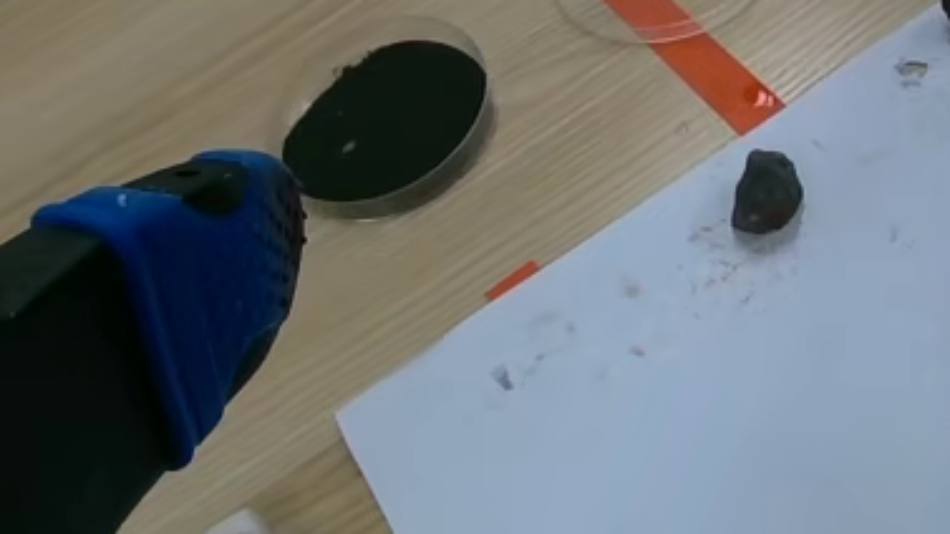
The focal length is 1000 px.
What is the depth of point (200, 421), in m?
0.097
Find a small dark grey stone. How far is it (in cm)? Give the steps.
Position in the image: (769, 192)
Edges: (767, 152), (767, 232)
Span in pixels = 232 - 152 = 80 px
Actual span ≈ 2.6 cm
Distance = focal length · actual span / span in pixels = 1000 · 2.6 / 80 = 32.5 cm
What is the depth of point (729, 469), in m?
0.280
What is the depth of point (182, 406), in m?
0.094
